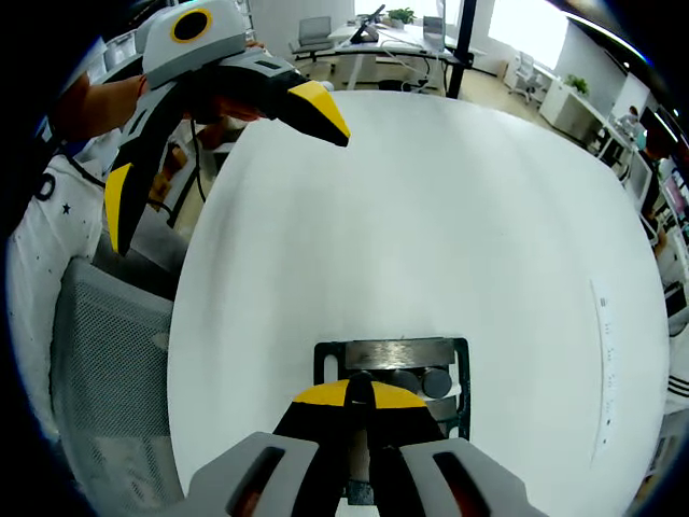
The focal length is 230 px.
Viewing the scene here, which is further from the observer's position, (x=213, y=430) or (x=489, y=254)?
(x=489, y=254)

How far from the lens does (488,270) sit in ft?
0.718

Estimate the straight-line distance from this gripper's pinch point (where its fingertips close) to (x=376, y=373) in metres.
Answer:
0.025

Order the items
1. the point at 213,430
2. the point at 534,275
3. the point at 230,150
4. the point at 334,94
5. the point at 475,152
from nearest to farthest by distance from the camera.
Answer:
the point at 213,430, the point at 534,275, the point at 475,152, the point at 334,94, the point at 230,150

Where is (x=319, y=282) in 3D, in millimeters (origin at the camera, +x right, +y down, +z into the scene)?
(-34, 10, 220)

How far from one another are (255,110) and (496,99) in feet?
10.805

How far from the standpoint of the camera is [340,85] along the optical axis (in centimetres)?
186.5

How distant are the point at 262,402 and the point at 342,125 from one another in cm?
22.6

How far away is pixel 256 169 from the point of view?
0.953 ft

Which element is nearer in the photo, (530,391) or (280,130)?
(530,391)

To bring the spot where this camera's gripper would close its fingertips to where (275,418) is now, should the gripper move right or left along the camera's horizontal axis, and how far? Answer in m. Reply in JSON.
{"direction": "left", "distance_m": 0.077}

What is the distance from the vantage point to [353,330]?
0.661 feet

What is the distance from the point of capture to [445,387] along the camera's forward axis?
0.121 meters

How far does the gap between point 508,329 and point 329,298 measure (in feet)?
0.614

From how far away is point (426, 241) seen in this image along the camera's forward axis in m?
0.234

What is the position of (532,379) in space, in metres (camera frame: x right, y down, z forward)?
(0.190, 0.115, 0.169)

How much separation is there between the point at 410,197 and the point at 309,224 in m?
0.123

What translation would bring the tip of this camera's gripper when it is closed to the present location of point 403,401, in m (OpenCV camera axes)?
(0.017, -0.007, -0.040)

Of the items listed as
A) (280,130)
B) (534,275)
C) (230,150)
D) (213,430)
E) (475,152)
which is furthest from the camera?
(230,150)

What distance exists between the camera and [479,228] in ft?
0.786

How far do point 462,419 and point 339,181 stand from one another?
0.973 feet

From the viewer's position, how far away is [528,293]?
0.206 metres

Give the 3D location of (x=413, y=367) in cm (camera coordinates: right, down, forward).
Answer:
(4.1, 6.6, 14.4)

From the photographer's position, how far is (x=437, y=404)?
13.3cm

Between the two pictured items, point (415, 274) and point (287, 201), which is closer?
point (415, 274)

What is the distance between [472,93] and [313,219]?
3035 millimetres

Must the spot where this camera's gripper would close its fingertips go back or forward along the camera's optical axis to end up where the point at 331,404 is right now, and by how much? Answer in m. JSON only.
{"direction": "back", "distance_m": 0.045}
